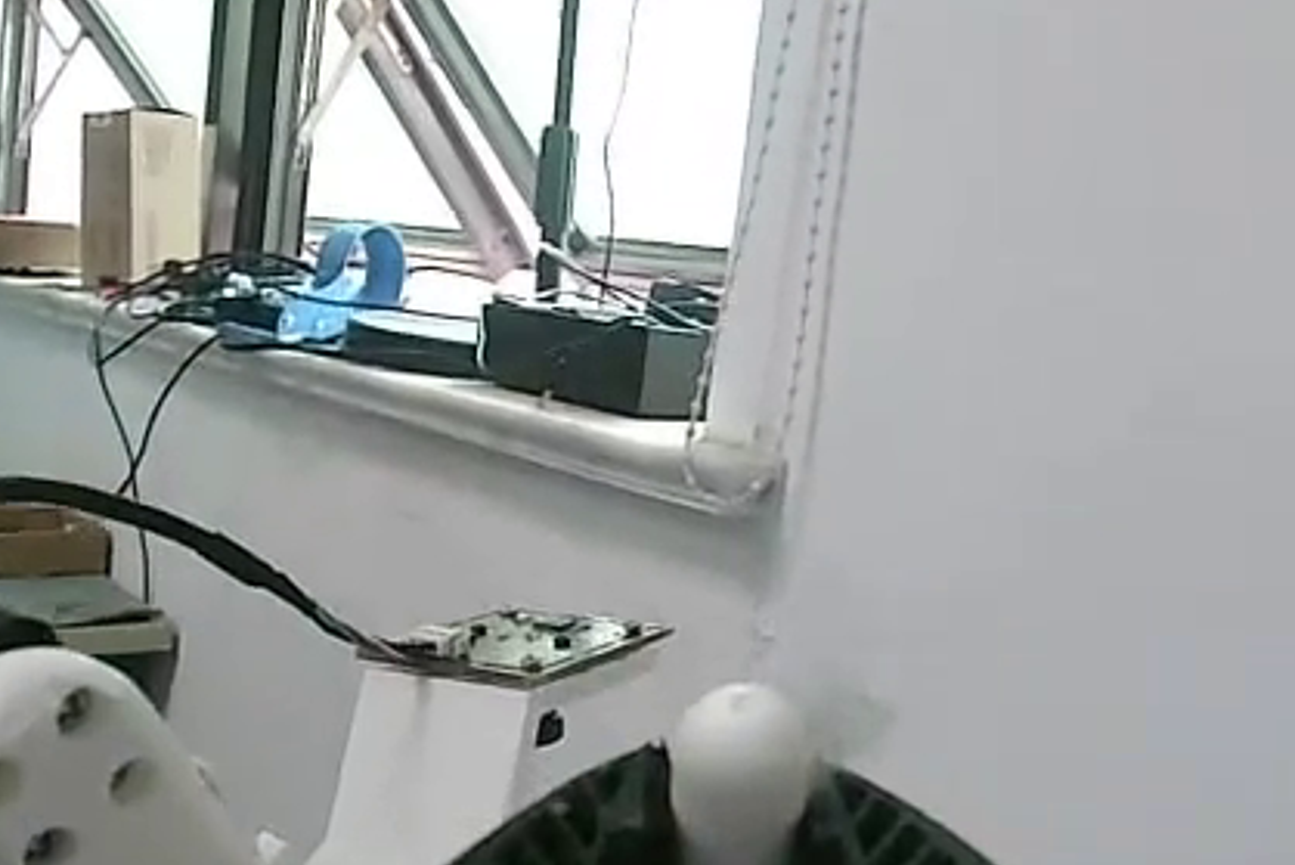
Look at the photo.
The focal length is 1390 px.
Is the cardboard box at pixel (144, 196) or the sill at pixel (404, 410) the nearer one? Tell me briefly. Answer: The sill is closer to the camera.
Is the breadth of the cardboard box at pixel (144, 196) smaller than 2 inches? (yes/no) Answer: No
In three-dimensional space, how far apart are the sill at pixel (404, 410) and the cardboard box at pixel (144, 196)? Tell me briefly. Answer: Approximately 20.2 inches.
